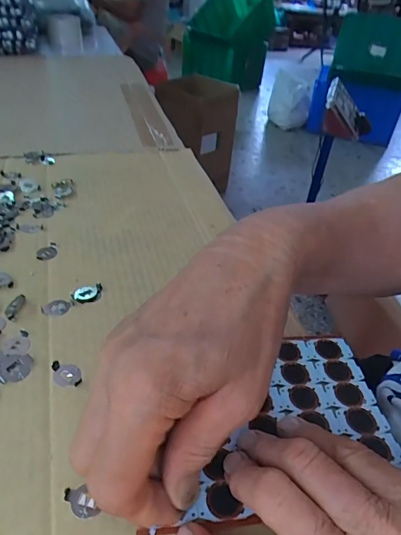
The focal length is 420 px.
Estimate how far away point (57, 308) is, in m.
0.302
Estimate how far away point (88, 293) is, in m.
0.316
